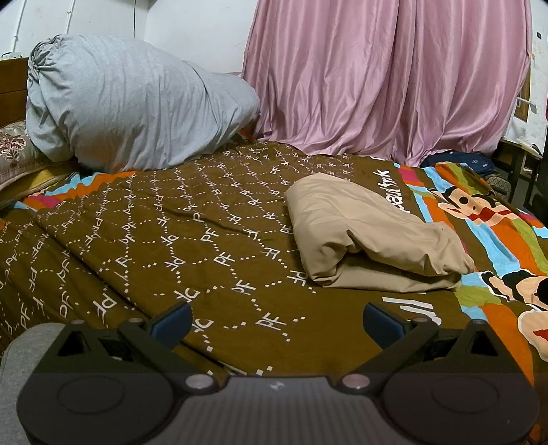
### How much farther away does the big grey bundled duvet at [128, 105] sit than the patterned bedspread at [189, 242] (centimeters)? Digits only.
23.2

### How much farther away does the surface at [336, 163] sit than the beige garment at [369, 235] (centimeters)? Digits only.
68.9

### How much farther away does the surface at [426, 169] sit than the surface at [331, 251] (centimeters)? Digits only.
77.9

### How much farther away does the surface at [167, 158] sit than the surface at [323, 220] (centimeters)? Digits only.
44.7

### Give me the range from the camera to the surface at [459, 335]. (Unit: centimeters) Digits only.
7.2

